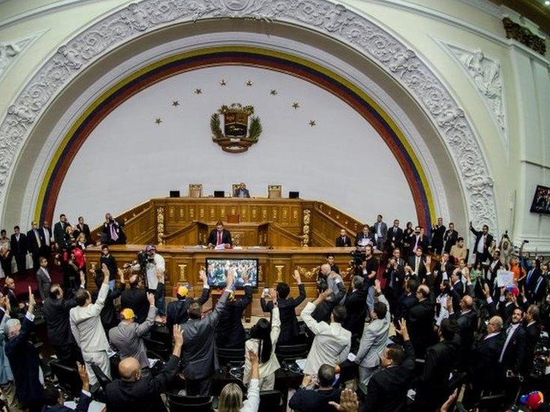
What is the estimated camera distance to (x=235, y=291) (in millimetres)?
10208

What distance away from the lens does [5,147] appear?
13794mm

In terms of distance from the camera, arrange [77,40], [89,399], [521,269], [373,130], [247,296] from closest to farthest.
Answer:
[89,399] < [247,296] < [521,269] < [77,40] < [373,130]

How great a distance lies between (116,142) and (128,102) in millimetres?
1291

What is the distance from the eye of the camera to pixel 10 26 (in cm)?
1382

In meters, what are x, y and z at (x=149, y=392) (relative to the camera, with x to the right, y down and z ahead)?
(-0.98, 1.47, 4.13)

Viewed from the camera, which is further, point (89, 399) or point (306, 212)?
point (306, 212)

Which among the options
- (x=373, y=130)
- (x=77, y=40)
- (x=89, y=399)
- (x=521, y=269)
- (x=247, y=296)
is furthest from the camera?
(x=373, y=130)

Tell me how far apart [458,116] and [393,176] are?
9.51ft

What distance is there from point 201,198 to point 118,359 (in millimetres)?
9831

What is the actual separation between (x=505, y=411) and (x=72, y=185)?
13.8 metres

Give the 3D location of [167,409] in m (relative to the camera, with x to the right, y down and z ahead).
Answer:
(-1.09, 2.06, 5.33)

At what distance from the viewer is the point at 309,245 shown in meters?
16.4

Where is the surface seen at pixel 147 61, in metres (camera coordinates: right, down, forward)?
(-3.75, -4.25, 15.49)

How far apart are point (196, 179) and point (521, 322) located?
12.2 m

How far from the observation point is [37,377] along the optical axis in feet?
18.5

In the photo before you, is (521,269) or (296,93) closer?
(521,269)

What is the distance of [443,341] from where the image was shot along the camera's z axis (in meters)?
5.40

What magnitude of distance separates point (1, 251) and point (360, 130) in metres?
10.9

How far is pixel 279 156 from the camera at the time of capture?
56.6 feet

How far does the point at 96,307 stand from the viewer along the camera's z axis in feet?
19.8

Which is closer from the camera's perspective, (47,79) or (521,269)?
(521,269)

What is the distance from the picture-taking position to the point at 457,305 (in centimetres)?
797
